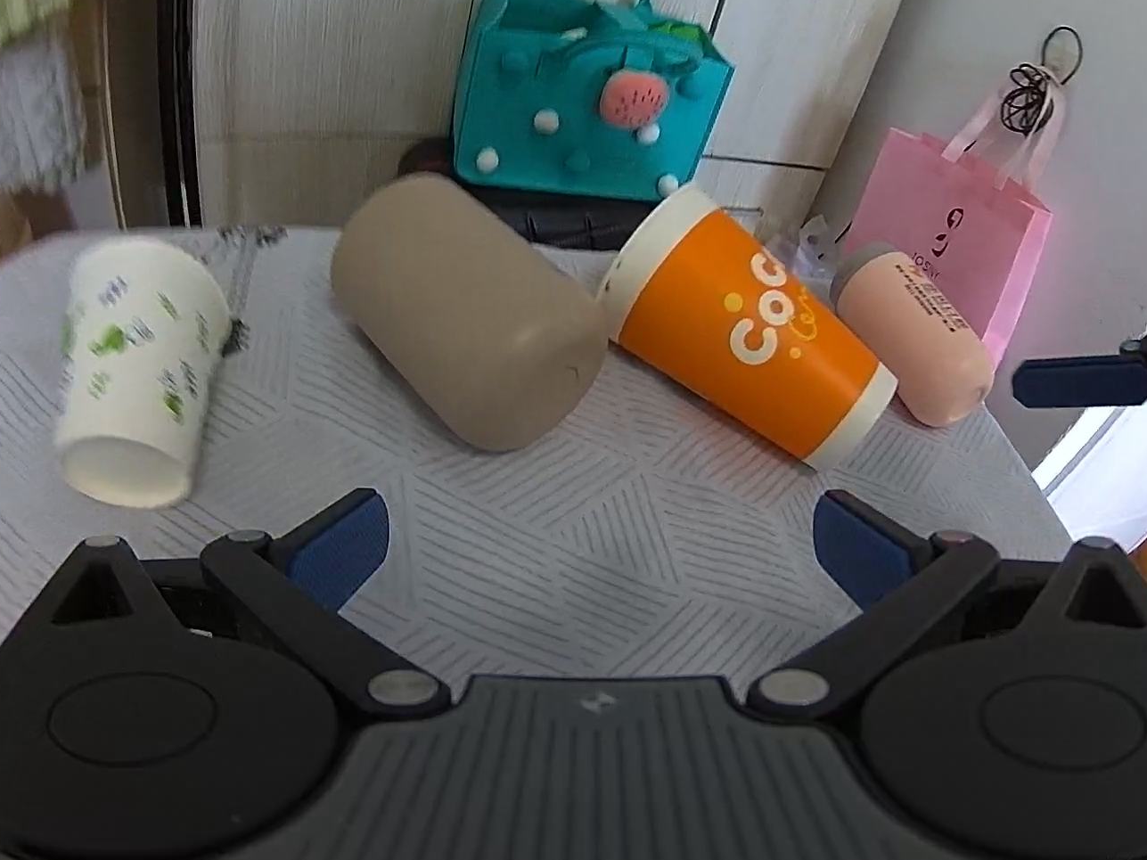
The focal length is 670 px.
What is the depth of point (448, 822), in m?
0.042
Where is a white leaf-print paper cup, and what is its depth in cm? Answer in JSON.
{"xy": [147, 318], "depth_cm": 19.2}
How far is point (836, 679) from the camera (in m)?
0.061
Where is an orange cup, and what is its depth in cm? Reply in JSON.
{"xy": [697, 298], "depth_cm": 28.6}
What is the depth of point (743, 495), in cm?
28.4
